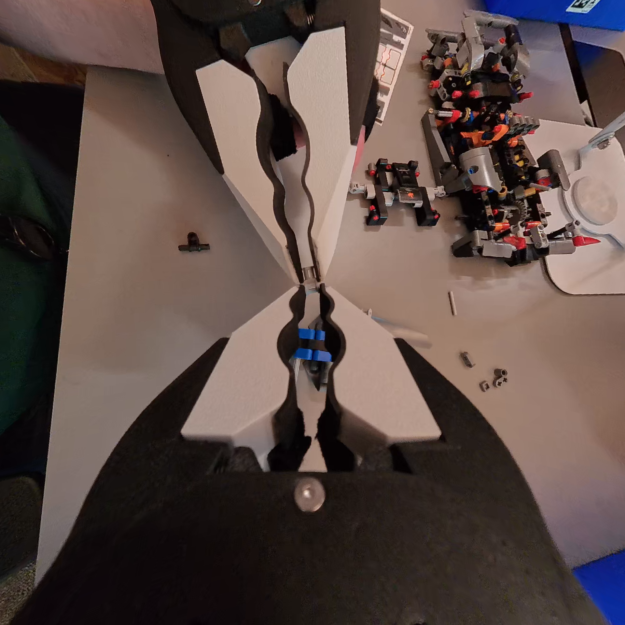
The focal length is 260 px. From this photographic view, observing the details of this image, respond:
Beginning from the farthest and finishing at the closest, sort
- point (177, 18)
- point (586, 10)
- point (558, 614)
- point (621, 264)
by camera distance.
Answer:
1. point (586, 10)
2. point (621, 264)
3. point (177, 18)
4. point (558, 614)

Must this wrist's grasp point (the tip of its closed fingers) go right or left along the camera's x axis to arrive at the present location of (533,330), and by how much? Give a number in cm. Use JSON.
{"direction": "right", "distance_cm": 23.1}

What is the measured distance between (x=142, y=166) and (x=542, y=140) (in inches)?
17.76

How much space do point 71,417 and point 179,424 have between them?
18.6 cm

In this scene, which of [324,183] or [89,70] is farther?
[89,70]

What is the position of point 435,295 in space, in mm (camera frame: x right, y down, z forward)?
(122, -17, 260)

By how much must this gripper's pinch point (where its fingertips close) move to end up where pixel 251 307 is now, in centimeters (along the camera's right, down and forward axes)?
(-5.3, 1.1, 7.1)

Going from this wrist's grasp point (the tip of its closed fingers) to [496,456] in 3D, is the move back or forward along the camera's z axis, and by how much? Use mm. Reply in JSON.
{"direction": "back", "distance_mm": 93}

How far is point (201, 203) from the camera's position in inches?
9.08

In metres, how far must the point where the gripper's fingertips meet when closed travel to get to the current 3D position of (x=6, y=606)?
1.219

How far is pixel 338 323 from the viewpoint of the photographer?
0.336ft

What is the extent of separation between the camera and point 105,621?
0.118 feet

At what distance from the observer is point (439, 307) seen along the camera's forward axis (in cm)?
25.9

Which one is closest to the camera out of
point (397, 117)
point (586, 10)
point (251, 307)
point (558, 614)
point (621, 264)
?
point (558, 614)

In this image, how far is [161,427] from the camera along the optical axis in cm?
6.4

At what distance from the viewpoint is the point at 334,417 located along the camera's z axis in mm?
73

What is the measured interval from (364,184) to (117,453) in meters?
0.268

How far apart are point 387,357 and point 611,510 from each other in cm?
35.8

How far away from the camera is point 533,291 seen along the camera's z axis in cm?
28.5

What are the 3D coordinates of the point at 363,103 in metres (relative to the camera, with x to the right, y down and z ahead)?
(0.021, -0.087, 0.109)

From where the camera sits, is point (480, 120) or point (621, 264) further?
point (621, 264)

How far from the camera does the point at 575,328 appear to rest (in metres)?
0.286

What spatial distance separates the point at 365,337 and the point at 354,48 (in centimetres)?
11.4

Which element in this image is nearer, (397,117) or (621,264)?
(397,117)

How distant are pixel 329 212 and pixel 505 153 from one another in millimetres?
261

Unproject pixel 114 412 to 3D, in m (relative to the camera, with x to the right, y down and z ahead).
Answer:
(-0.143, 0.072, 0.190)

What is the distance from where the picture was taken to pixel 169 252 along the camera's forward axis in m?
0.218
